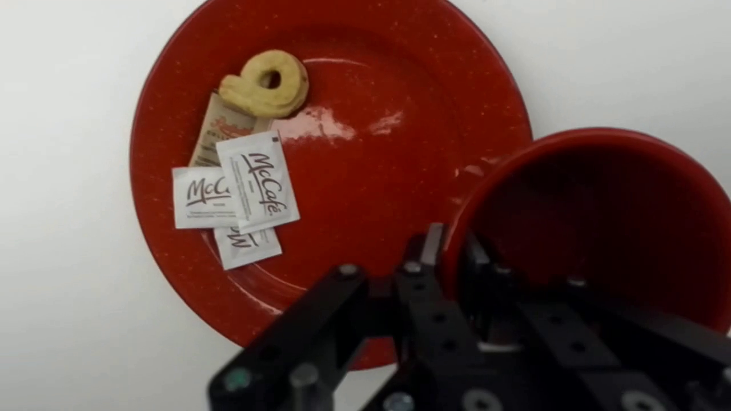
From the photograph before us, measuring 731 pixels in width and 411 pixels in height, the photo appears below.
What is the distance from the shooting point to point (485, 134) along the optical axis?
262 mm

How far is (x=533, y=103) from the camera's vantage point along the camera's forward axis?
0.897ft

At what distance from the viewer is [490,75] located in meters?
0.248

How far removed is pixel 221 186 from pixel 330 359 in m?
0.225

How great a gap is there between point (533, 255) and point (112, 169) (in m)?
0.296

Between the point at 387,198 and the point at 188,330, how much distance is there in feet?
0.618

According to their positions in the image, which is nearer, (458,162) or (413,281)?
(413,281)

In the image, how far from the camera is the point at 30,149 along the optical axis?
315mm

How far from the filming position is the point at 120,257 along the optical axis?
12.74 inches

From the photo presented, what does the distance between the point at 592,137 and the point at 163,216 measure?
27.0cm

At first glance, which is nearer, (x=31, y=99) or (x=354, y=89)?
(x=354, y=89)

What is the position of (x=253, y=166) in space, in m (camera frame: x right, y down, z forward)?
(-0.078, -0.028, 0.291)

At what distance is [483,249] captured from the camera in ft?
0.483

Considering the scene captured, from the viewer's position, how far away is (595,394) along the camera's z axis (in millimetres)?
74

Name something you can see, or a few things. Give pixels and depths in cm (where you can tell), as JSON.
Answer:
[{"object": "brown packet", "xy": [228, 124], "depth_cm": 28.8}, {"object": "ring-shaped biscuit", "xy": [288, 92]}, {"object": "orange plate", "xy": [371, 188], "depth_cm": 29.1}]

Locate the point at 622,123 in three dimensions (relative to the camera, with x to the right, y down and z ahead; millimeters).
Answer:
(166, -53, 271)

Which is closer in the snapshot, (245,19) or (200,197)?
(245,19)

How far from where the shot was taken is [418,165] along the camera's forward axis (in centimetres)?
28.4
